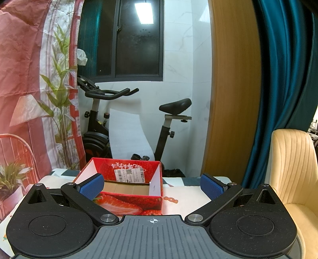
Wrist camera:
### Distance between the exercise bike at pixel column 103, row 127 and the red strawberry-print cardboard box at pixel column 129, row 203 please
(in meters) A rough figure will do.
About 0.84 meters.

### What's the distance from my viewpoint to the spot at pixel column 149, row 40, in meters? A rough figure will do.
The depth is 1.29 meters.

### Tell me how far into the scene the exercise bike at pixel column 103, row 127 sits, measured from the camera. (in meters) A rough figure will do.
Approximately 1.14 meters.

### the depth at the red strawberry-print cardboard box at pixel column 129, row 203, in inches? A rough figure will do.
Roughly 17 inches from the viewpoint.

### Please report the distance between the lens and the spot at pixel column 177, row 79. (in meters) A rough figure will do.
It's 1.27 meters away.

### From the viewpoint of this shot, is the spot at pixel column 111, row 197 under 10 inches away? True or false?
false

